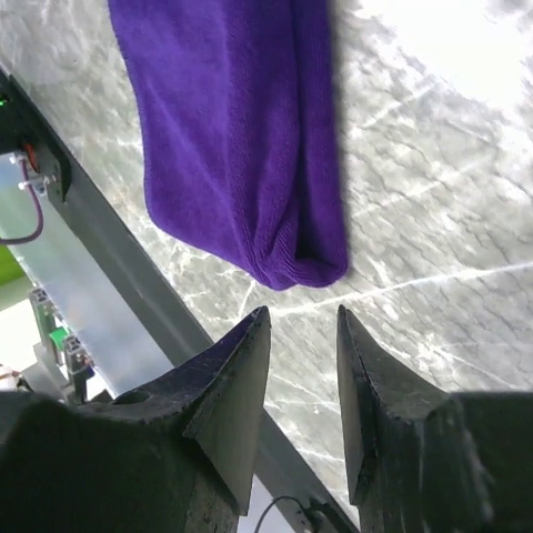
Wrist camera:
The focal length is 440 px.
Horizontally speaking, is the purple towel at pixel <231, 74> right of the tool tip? No.
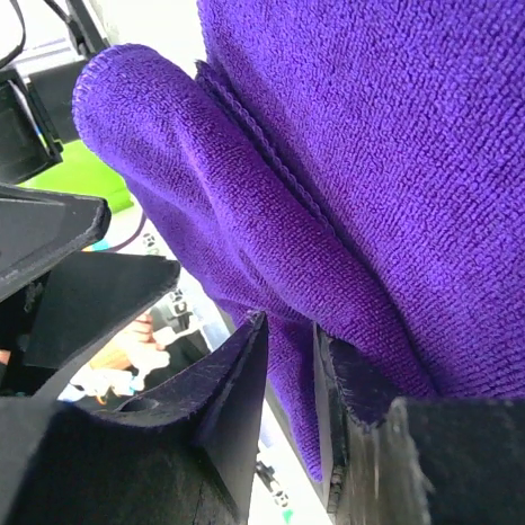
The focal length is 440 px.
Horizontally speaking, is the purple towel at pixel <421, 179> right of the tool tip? Yes.
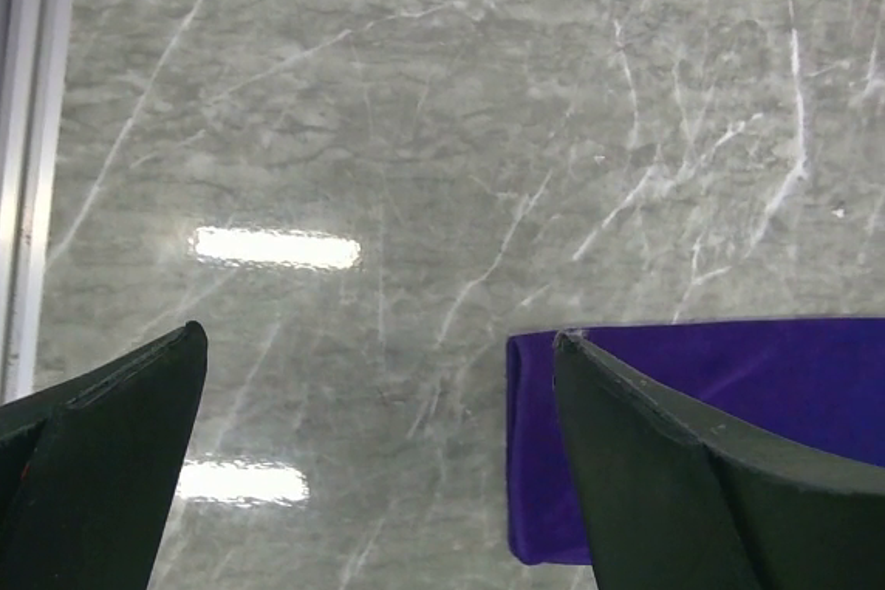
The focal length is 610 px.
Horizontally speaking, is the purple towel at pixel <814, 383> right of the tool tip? Yes.
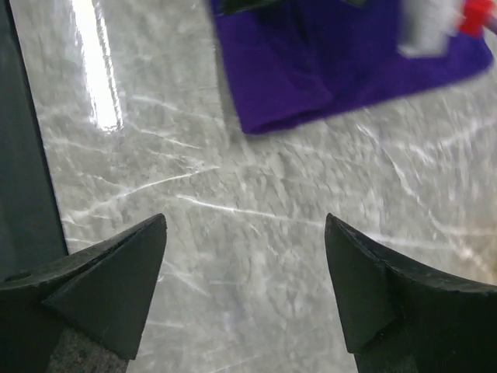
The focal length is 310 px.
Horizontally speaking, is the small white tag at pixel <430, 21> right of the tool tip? Yes.
